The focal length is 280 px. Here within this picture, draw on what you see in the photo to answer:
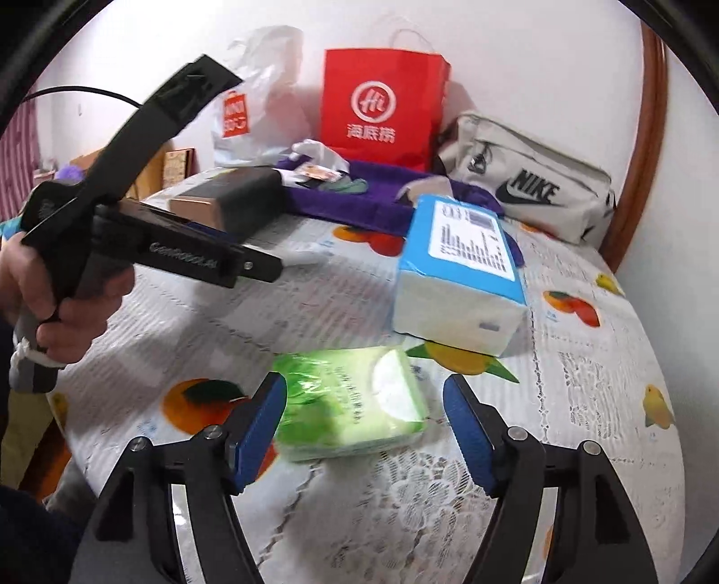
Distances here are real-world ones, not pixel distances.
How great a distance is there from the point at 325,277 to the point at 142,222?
0.169 metres

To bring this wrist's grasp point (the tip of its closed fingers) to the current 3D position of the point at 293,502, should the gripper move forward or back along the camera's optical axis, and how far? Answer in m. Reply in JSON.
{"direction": "back", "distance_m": 0.023}

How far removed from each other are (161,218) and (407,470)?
17.9 cm

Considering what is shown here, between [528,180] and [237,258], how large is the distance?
47.8 centimetres

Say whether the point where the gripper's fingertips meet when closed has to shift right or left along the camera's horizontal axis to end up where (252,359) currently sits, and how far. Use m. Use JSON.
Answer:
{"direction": "left", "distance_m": 0.075}

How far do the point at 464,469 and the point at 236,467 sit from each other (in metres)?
0.119

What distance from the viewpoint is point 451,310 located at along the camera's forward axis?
6.88 inches

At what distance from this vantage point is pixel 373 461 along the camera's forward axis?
128 mm

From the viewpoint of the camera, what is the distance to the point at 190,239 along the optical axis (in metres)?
0.106

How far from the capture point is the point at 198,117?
0.633 m

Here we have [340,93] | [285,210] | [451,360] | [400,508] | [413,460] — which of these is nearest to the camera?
[400,508]

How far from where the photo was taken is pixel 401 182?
1.514 feet

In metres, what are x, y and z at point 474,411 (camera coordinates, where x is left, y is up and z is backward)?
(-0.036, -0.035, -0.082)

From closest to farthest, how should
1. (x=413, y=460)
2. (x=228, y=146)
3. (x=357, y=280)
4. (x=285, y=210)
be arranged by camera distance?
(x=413, y=460) < (x=357, y=280) < (x=285, y=210) < (x=228, y=146)

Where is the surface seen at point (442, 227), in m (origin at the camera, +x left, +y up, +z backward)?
(-0.062, 0.064, -0.213)

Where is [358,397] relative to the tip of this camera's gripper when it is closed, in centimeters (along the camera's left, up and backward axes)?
(0.4, -0.9, -0.2)

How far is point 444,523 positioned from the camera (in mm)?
100

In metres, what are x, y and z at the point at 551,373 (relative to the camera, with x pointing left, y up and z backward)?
(-0.148, -0.054, -0.179)

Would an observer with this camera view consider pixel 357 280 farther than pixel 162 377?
Yes

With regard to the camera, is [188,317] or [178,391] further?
[188,317]

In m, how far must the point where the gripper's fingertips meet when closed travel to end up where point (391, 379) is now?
0.017

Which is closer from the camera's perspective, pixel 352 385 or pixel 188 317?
pixel 352 385

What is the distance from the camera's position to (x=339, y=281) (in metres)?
0.241

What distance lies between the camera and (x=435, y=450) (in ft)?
0.439

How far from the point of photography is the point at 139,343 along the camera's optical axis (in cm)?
16.1

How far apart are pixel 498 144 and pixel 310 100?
45.3 cm

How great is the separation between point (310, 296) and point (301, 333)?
41 millimetres
